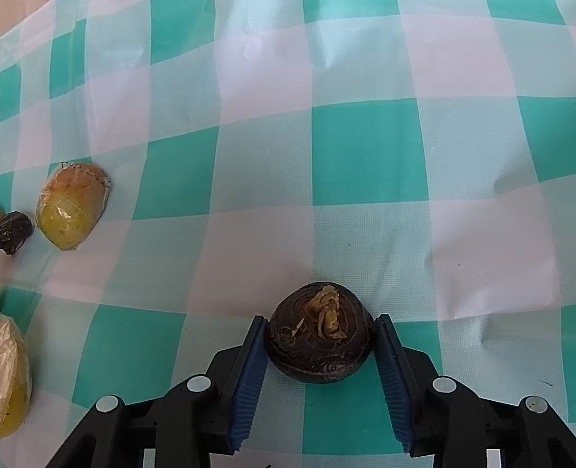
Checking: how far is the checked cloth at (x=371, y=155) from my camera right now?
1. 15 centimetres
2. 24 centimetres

1. 15 centimetres

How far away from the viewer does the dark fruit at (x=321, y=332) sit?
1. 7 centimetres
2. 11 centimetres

2. 11 centimetres

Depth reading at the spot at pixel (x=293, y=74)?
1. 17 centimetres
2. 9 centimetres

1. 17 centimetres

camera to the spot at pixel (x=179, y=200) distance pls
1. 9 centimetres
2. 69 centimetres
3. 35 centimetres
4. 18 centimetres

4. 18 centimetres

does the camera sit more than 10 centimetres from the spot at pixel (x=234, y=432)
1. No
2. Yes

1. No

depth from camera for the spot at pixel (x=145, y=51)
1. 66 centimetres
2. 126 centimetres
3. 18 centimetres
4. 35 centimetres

3. 18 centimetres

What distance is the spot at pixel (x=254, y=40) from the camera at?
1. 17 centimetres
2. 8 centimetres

1. 17 centimetres

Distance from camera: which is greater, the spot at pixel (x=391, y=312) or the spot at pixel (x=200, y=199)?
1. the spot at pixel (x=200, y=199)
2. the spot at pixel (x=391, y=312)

1. the spot at pixel (x=200, y=199)

